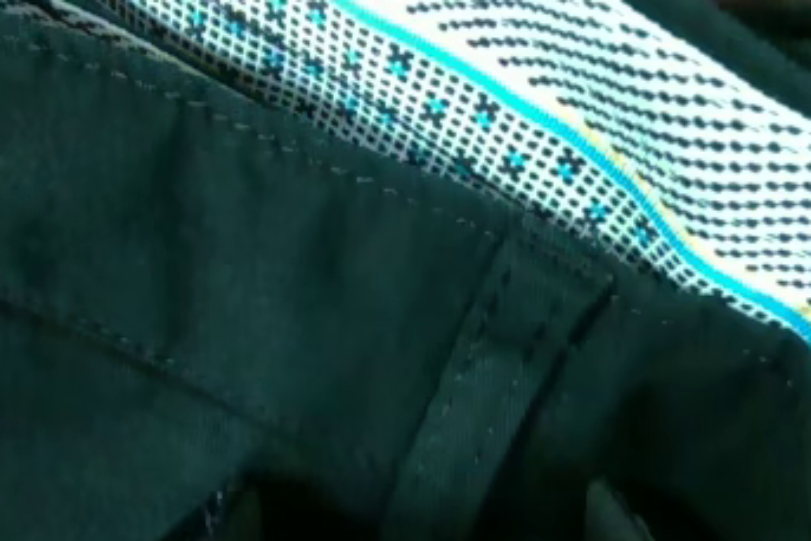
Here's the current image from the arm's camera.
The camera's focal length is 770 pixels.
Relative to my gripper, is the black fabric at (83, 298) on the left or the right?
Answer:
Left, as far as I can tell.
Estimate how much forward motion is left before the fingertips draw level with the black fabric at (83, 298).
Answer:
That'd be 19 millimetres.
